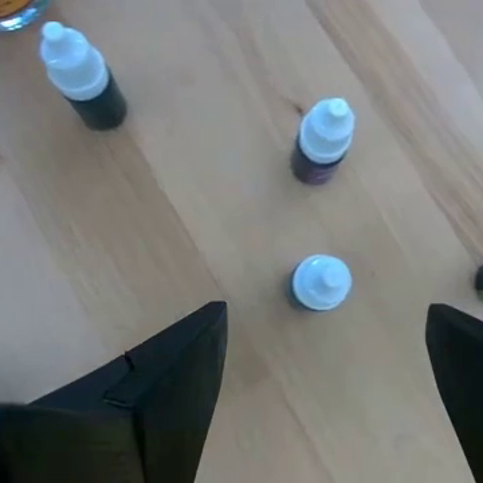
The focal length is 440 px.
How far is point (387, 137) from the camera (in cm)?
18.5
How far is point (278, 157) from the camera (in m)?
0.18
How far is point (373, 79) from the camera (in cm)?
18.8
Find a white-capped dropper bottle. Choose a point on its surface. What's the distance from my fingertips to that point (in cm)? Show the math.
Where the fingertips would meet: pixel (326, 321), depth ≈ 11.0 cm
White-capped dropper bottle: pixel (77, 69), depth ≈ 13.5 cm
Ahead = object depth - fingertip depth = 13.5 - 11.0 = 2.5 cm
Right of the fingertips ≈ -7.5 cm
Down from the fingertips ≈ -7.4 cm
Distance = sqrt(ahead^2 + right^2 + down^2) = sqrt(2.5^2 + (-7.5)^2 + (-7.4)^2) = 10.8 cm
